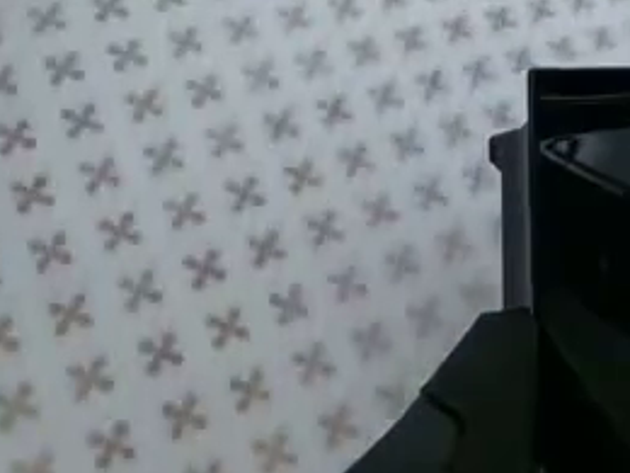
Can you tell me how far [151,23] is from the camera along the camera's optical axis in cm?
16.4

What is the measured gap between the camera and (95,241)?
149mm

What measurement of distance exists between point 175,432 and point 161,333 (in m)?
0.017

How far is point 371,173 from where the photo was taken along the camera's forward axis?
6.31 inches

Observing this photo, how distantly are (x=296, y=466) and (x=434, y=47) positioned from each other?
92mm

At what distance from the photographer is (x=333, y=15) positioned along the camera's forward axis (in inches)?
6.72

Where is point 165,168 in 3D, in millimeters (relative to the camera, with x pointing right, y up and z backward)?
(-27, 13, -155)

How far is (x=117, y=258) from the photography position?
14.9 centimetres

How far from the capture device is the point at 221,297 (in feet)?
0.490

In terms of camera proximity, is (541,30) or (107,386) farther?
(541,30)

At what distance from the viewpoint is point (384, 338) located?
5.89 inches

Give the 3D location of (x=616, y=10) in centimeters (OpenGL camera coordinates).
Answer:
(7.4, 5.6, -18.1)

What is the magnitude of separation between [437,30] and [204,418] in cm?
9.5

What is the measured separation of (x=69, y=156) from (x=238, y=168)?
0.031 metres

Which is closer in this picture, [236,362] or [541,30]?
[236,362]

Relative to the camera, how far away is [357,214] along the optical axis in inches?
6.18

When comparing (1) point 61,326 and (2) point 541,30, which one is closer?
(1) point 61,326

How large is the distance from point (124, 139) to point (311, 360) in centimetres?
5.5

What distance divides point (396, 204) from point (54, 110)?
0.067 meters

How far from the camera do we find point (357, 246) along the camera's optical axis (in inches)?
6.10

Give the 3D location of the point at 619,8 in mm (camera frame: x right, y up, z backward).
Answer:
(75, 56, -182)
